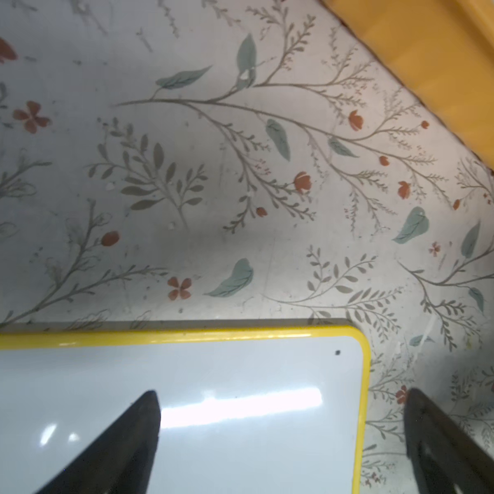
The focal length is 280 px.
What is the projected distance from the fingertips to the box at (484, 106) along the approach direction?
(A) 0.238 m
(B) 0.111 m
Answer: B
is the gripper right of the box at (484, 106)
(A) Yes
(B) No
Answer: B
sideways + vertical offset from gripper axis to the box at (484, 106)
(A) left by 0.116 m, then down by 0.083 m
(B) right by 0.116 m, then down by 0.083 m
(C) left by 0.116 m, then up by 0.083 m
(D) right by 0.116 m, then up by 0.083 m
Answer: D
